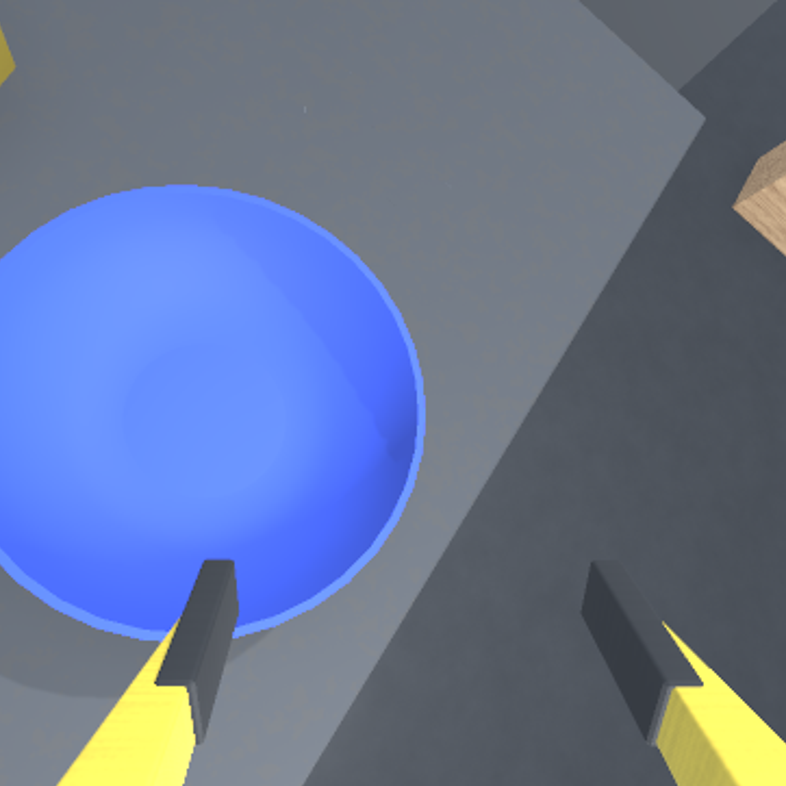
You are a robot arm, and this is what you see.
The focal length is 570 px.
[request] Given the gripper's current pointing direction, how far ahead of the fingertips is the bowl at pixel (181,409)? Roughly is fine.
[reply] 13 cm
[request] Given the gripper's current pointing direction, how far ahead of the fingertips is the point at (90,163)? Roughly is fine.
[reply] 18 cm
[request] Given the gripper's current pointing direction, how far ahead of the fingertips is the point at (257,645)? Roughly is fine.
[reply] 9 cm
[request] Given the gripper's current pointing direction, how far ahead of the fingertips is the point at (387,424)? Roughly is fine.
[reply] 13 cm
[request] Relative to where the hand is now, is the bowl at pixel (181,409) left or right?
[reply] Left
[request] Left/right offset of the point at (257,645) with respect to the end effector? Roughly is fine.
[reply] 5 cm to the left
